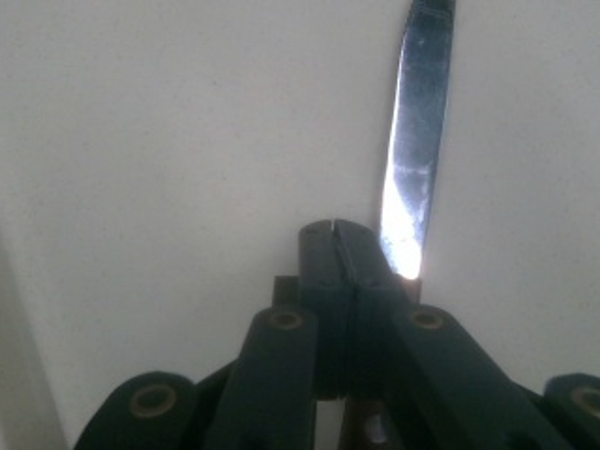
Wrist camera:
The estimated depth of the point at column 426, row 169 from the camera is 12 cm.
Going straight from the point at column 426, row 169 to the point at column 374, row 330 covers 6 cm.
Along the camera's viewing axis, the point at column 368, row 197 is 12 cm out.
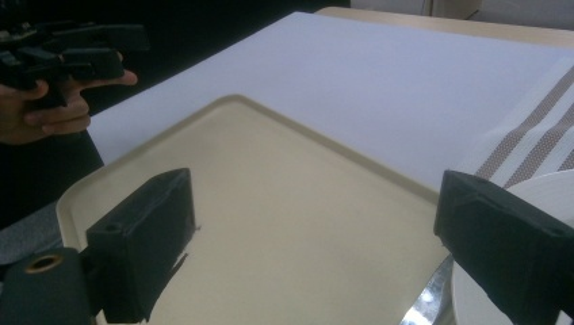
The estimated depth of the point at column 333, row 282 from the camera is 21 cm.
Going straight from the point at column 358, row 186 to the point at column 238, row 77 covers 30 cm.
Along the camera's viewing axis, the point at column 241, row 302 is 22 cm out.
